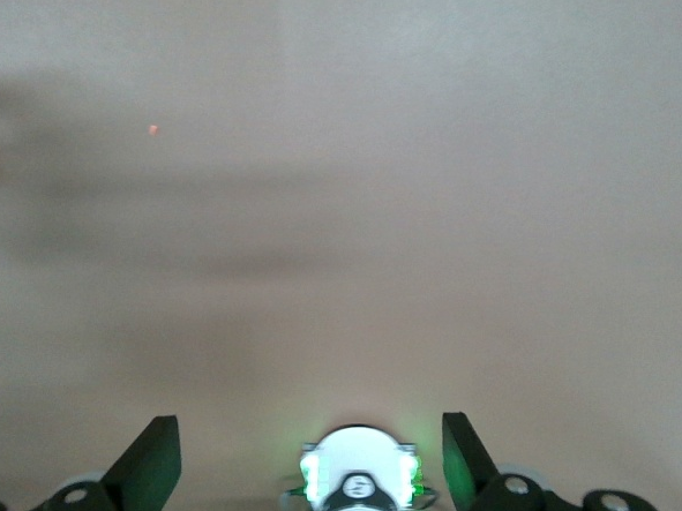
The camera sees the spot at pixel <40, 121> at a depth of 59 cm.
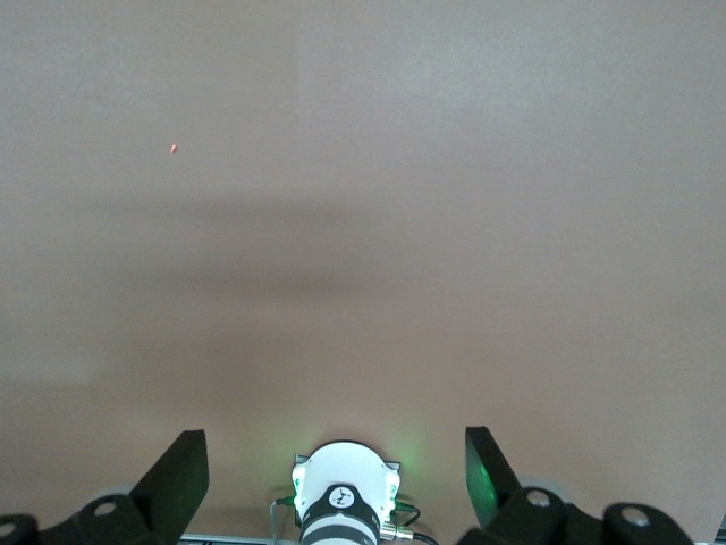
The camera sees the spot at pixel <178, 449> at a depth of 13 cm.
